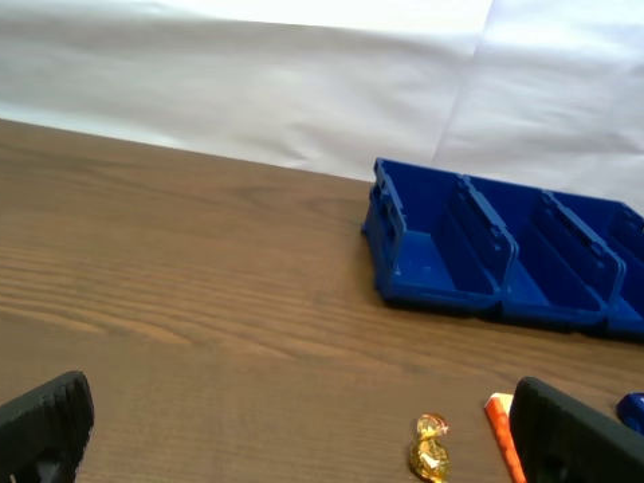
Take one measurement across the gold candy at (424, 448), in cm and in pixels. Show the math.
True size ~ 2.0 cm
Opposite edges: (411, 448), (444, 448)
Size in pixels = 444 - 411 = 33 px
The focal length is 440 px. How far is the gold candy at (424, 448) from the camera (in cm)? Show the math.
Depth = focal length * true size / size in pixels = 440 * 2.0 / 33 = 26.7 cm
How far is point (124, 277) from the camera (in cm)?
36.8
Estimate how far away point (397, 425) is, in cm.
28.9
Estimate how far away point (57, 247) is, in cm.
38.4
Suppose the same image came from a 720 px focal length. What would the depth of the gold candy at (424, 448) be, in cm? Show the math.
Depth = focal length * true size / size in pixels = 720 * 2.0 / 33 = 43.6 cm
